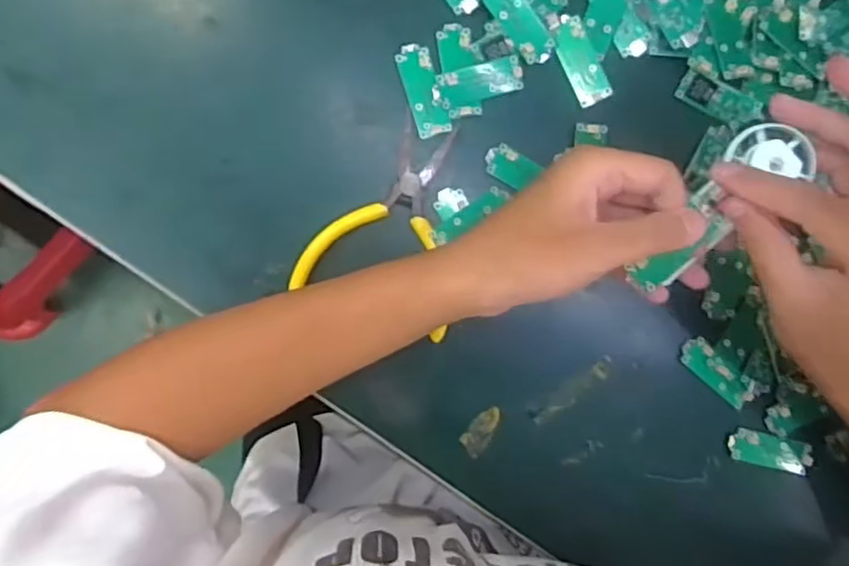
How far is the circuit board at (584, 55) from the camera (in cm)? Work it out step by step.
Endpoints: (561, 17), (600, 101)
Physical span ≈ 5.4 cm
Span in pixels = √((600 − 561)² + (101 − 17)²) = 93 px
Focal length ≈ 700 px
Depth = focal length × physical span / span in pixels = 700 × 5.4 / 93 = 40.6 cm
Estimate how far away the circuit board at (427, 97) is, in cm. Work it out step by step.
Endpoints: (408, 43), (437, 135)
Physical span ≈ 5.4 cm
Span in pixels = √((437 − 408)² + (135 − 43)²) = 96 px
Depth = focal length × physical span / span in pixels = 700 × 5.4 / 96 = 39.4 cm
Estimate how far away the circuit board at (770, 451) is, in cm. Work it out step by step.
Endpoints: (727, 440), (813, 462)
Physical span ≈ 5.3 cm
Span in pixels = √((813 − 727)² + (462 − 440)²) = 89 px
Depth = focal length × physical span / span in pixels = 700 × 5.3 / 89 = 41.7 cm
